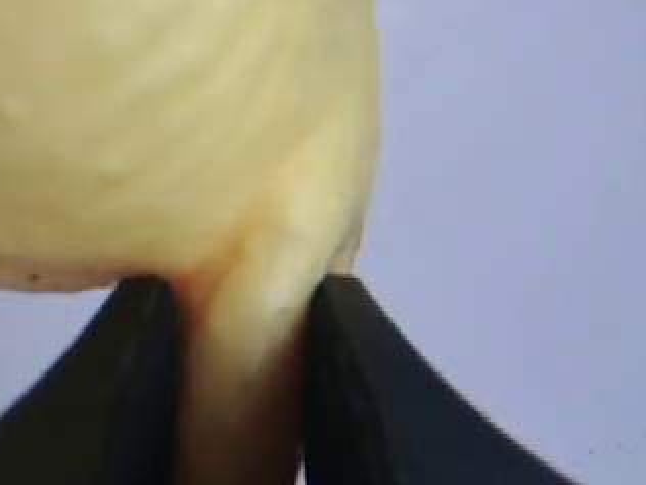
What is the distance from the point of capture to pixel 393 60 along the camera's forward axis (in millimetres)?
453

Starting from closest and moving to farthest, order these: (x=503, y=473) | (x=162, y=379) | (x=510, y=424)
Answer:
(x=503, y=473) → (x=162, y=379) → (x=510, y=424)

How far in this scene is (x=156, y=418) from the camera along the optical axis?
9.6 cm

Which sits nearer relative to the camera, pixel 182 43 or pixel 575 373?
pixel 182 43

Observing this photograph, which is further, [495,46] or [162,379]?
[495,46]

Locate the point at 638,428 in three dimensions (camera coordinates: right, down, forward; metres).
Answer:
(0.123, 0.072, 0.426)

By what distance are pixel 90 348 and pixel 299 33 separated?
38mm

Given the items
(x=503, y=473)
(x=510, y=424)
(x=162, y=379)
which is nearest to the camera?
(x=503, y=473)

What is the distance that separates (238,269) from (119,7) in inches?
1.30

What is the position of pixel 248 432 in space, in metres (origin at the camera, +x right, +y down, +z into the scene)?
(-0.008, 0.020, 0.108)

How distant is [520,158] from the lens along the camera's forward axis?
1.482 ft

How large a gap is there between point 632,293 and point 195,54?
379 millimetres

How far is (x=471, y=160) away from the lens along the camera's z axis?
0.447 meters

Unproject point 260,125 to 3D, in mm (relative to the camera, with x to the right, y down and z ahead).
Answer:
(-6, -12, 103)

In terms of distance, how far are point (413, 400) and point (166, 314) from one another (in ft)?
0.098

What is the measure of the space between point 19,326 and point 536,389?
20.5 cm

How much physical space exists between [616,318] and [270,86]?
1.187 ft

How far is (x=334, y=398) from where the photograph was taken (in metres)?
0.094

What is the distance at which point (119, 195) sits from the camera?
0.320ft

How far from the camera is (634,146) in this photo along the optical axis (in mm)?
465

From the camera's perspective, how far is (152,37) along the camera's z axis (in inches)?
3.55

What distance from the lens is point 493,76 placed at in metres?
0.461
